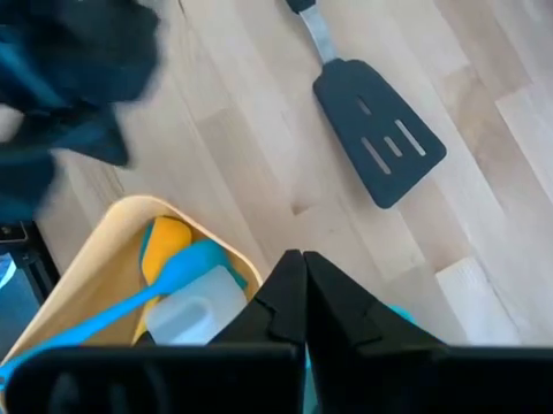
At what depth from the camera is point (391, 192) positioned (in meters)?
0.326

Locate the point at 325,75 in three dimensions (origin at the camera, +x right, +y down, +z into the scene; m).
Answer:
(0.049, -0.133, 0.377)

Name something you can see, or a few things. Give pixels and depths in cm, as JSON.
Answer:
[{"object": "teal spatula", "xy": [180, 270], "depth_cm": 31.8}]

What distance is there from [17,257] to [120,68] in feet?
0.848

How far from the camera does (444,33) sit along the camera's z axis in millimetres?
387

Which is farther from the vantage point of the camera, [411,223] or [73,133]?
[411,223]

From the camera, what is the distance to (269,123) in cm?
37.8

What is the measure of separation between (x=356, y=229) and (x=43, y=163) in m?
0.272

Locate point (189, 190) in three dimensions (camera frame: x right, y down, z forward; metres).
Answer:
(-0.087, -0.017, 0.372)

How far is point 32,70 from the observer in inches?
7.55

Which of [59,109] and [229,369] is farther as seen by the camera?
[59,109]

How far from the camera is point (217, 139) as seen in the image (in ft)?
1.234

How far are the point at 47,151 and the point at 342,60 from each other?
290 millimetres

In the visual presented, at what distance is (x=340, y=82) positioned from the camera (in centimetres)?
37.1

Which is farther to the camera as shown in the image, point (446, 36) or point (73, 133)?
point (446, 36)

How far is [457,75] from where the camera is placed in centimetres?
38.4

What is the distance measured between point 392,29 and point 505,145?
165 millimetres

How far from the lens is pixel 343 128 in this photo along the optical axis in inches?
14.01
